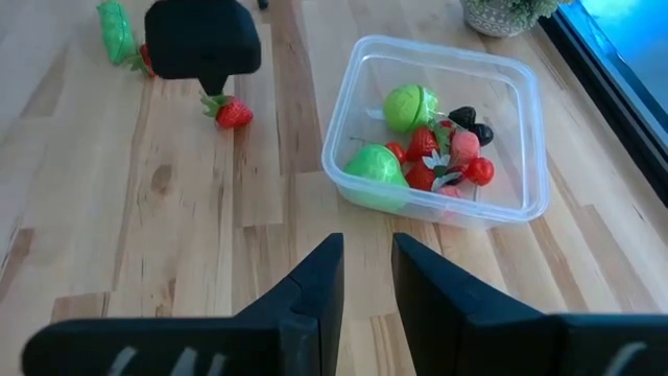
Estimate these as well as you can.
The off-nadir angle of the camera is 29 deg.
